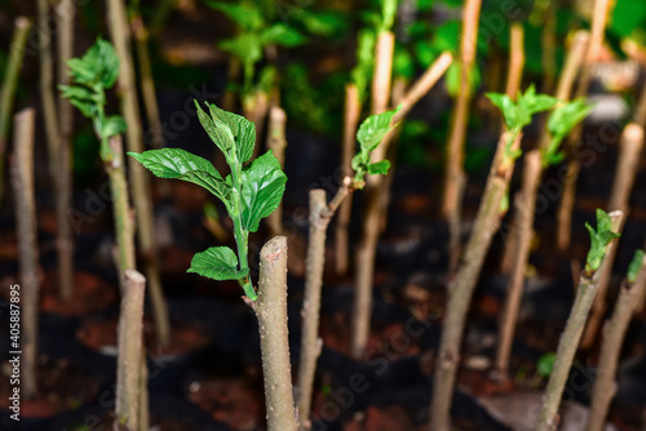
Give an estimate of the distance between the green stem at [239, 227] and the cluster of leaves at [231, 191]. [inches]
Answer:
about 0.6 in
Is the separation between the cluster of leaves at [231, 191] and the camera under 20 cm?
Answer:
no
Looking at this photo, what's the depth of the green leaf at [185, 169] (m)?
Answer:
about 0.413 m
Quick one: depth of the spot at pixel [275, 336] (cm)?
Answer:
about 43.2 cm
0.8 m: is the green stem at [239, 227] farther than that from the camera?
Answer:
no
